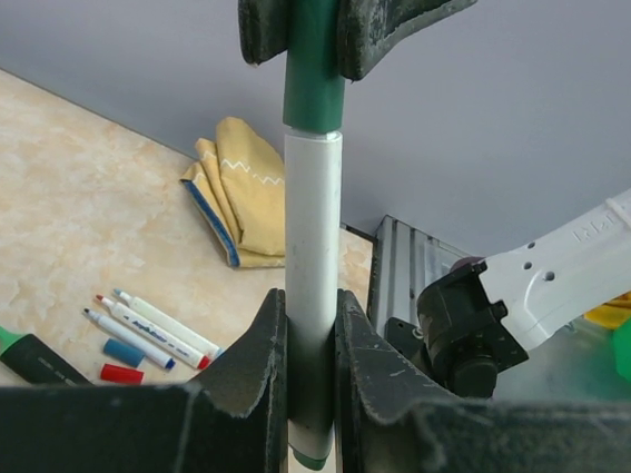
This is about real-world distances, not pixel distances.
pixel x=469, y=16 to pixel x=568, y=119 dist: 18.3 centimetres
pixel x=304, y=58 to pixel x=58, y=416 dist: 7.6 centimetres
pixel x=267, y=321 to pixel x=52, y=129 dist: 54.9 centimetres
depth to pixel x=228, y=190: 54.2 centimetres
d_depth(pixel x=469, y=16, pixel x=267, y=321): 44.4 centimetres
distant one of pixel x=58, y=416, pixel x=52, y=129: pixel x=52, y=129
